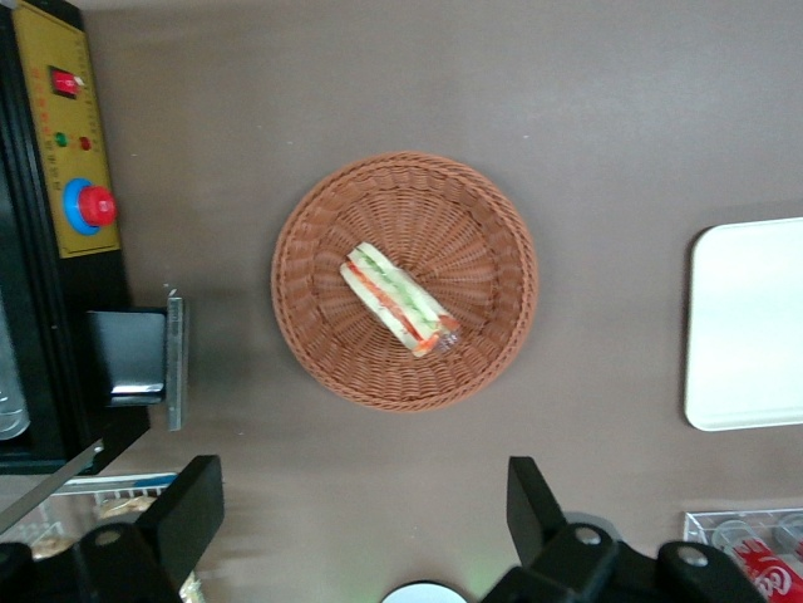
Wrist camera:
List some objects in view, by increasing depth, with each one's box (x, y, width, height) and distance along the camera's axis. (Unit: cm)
1. wrapped sandwich: [340, 242, 119, 115], 49.4 cm
2. brown wicker basket: [272, 152, 265, 260], 55.8 cm
3. white rectangular tray: [685, 219, 118, 212], 61.1 cm
4. red soda bottle: [711, 520, 92, 83], 61.8 cm
5. wrapped sandwich: [95, 496, 111, 107], 65.7 cm
6. white wire basket: [0, 472, 205, 131], 67.1 cm

